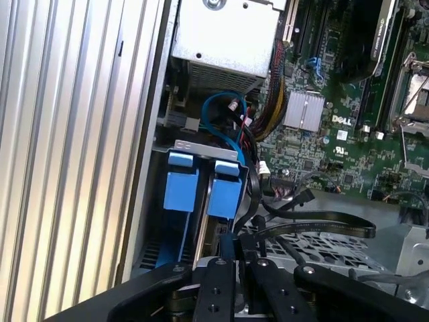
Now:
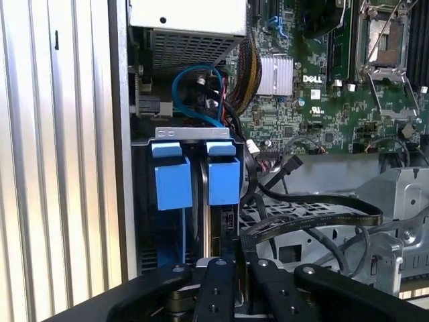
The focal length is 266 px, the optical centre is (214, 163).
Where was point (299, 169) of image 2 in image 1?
[312, 203]
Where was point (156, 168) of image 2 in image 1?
[169, 173]
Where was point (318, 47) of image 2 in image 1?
[353, 92]
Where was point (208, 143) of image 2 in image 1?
[217, 161]
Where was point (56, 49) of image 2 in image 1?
[119, 55]
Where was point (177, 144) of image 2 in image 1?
[191, 157]
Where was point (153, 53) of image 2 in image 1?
[190, 77]
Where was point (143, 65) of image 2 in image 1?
[179, 86]
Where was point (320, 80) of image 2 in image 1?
[349, 123]
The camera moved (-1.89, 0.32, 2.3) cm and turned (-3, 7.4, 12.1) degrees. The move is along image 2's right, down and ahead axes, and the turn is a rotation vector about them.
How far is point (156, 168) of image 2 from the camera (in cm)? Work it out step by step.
Match in image 1: (169, 173)
Lens distortion: small
With the camera's turn undone = (169, 173) rotated by (3, -7.4, -12.1) degrees = (135, 172)
Parallax in x = 135 - 156 = -21 px
Pixels from centre = 135 - 214 = -79 px
Depth = (focal length * move right - pixels from centre * move ahead) / parallax = (266 * (-1.89) - (-79) * 2.3) / (-21) = (-502.74 - (-181.7)) / (-21) = -321.04 / (-21) = 15.3 cm
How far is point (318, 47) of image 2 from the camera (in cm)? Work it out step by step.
Match in image 1: (353, 92)
Lens distortion: small
With the camera's turn undone = (353, 92) rotated by (3, -7.4, -12.1) degrees = (296, 58)
Parallax in x = 296 - 318 = -22 px
Pixels from centre = 296 - 214 = 82 px
Depth = (focal length * move right - pixels from centre * move ahead) / parallax = (266 * (-1.89) - 82 * 2.3) / (-22) = (-502.74 - 188.6) / (-22) = -691.34 / (-22) = 31.4 cm
